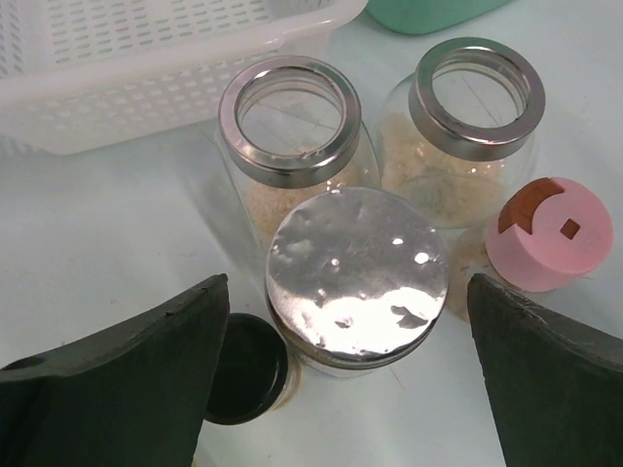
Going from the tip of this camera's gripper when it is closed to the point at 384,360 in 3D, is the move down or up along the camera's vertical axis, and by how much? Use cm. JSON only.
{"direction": "down", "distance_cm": 1.8}

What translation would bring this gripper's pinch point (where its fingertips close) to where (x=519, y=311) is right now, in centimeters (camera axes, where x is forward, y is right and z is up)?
(-4.6, 4.0, -0.1)

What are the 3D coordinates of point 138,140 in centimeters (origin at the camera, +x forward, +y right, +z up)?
(32.2, -12.6, 6.9)

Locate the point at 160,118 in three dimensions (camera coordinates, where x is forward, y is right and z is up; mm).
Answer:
(290, -100, 77)

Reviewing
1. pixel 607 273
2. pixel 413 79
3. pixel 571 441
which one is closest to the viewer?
pixel 571 441

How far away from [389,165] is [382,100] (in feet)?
0.31

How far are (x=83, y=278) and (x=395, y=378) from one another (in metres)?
0.21

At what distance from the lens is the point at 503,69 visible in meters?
0.21

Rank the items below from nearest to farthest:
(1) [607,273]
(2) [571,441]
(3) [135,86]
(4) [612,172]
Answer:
(2) [571,441], (3) [135,86], (1) [607,273], (4) [612,172]

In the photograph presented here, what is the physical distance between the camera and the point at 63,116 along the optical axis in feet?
0.84

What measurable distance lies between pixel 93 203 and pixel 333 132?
19.3 centimetres

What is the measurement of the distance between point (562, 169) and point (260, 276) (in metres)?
0.24

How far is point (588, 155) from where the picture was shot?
307 millimetres

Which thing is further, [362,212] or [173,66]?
[173,66]

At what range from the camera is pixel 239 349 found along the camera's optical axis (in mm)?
163

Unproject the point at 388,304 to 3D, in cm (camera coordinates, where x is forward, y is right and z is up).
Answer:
(12.2, 2.3, -2.1)

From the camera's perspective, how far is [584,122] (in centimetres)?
31.8

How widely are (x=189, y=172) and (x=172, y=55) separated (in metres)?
0.11

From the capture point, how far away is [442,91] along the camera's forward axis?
0.683 ft

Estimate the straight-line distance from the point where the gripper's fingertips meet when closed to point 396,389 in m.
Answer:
0.14

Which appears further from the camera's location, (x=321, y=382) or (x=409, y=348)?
(x=321, y=382)

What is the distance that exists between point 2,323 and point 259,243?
163 mm

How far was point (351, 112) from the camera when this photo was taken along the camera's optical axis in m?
0.20

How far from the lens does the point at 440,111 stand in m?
0.20

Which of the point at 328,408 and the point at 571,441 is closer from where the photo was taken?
the point at 571,441

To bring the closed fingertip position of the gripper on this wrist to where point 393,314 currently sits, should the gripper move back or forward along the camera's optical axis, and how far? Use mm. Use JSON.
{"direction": "back", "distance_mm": 27}

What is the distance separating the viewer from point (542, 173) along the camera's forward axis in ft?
0.99
